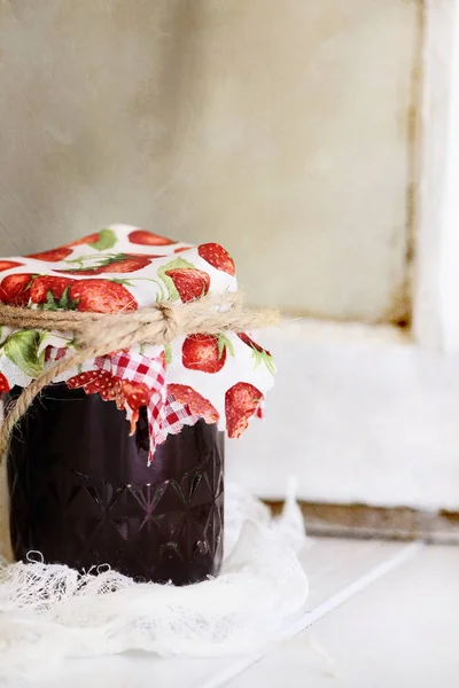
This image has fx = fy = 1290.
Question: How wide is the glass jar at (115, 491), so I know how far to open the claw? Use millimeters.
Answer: 79 millimeters

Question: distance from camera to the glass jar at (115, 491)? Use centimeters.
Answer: 44.5 centimeters

